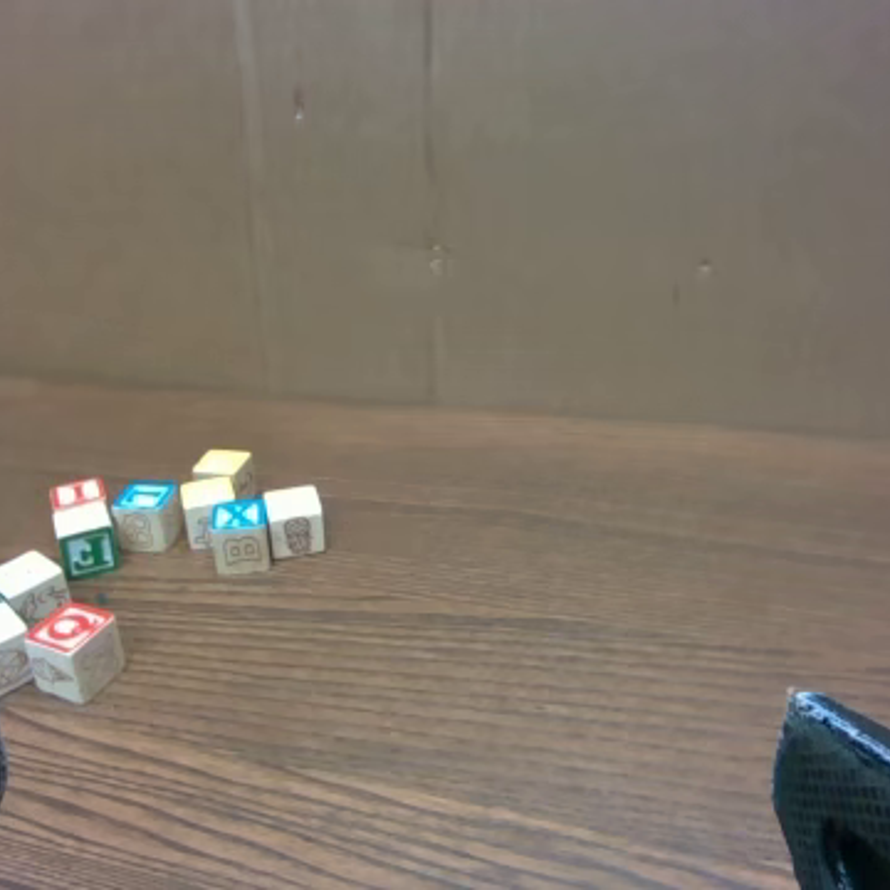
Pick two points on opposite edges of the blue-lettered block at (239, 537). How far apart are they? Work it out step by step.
True span ≈ 4.0 cm
Edges: (235, 500), (243, 571)
Apparent span = √((243 - 235)² + (571 - 500)²) = 71 px
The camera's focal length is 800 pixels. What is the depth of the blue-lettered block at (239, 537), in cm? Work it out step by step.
Distance = focal length × true span / apparent span = 800 × 4.0 / 71 = 45.1 cm
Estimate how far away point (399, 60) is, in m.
0.56
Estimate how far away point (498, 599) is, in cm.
41.6
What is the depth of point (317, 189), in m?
0.61
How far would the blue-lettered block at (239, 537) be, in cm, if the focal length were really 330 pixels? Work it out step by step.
Distance = focal length × true span / apparent span = 330 × 4.0 / 71 = 18.6 cm
